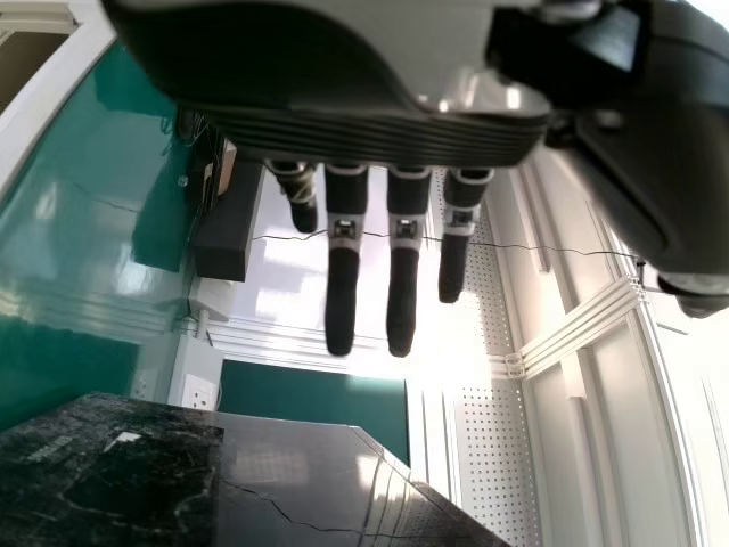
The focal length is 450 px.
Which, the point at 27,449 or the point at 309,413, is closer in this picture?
the point at 27,449

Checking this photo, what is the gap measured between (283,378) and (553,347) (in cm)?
69.3

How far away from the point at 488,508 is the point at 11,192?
1.13 metres

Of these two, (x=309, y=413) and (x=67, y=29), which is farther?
(x=309, y=413)

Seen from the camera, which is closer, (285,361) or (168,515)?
(168,515)

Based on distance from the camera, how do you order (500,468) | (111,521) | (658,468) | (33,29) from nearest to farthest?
1. (111,521)
2. (33,29)
3. (658,468)
4. (500,468)

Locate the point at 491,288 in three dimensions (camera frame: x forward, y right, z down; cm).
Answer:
(135.5, 36.5, 8.4)

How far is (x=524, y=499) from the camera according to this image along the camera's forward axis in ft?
3.34

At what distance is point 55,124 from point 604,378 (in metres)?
1.10

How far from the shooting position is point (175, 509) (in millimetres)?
177

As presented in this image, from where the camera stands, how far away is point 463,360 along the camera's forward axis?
46.82 inches

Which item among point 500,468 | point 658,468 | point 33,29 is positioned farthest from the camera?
point 500,468

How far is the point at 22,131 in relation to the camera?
22.0 centimetres

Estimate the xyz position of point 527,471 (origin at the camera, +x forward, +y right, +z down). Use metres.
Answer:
(1.065, 0.411, 0.560)

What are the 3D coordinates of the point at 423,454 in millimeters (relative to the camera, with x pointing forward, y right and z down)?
(1004, 117, 462)

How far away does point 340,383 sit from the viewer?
1075 millimetres

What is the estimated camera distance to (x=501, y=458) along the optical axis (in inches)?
41.83

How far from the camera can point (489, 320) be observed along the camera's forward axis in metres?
1.29

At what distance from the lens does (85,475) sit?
0.602 feet

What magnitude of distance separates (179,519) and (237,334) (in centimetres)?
93.7

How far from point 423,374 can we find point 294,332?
0.35 m

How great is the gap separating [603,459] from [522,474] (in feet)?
0.81

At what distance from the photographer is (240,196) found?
95.0 cm
